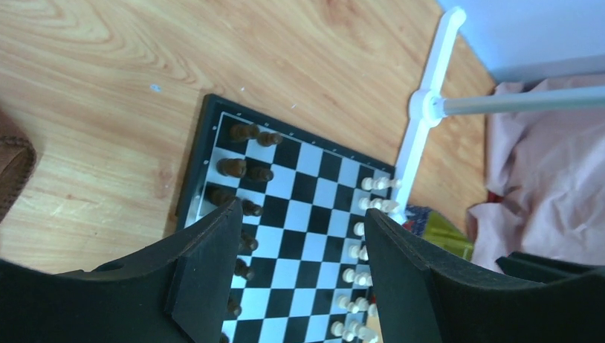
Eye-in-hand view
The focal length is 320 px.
Prompt: depth from camera for the spot at (166, 84)
A. 11in
B. 63in
C. 35in
D. 20in
Response: A.

Prompt: Depth-wise, which is further back, the spot at (206, 266) or the spot at (230, 50)?
A. the spot at (206, 266)
B. the spot at (230, 50)
Response: B.

Prompt: Check which of the spot at (539, 203) and the spot at (528, 271) is farther from the camera.
A. the spot at (528, 271)
B. the spot at (539, 203)
Response: B.

Prompt: I want to know how far the spot at (458, 185) is from the camera.
A. 53in
B. 16in
C. 36in
D. 24in
Response: D.

Prompt: What's the distance to the spot at (392, 141) from the camera position?
A. 19in
B. 11in
Response: A.

Prompt: How far is the spot at (392, 141) away from the spot at (458, 185)?
A. 9in
B. 4in
Response: A.

Prompt: how far is the spot at (206, 266) from the spot at (166, 84) in real life
A. 6in
B. 9in
C. 13in
Response: B.

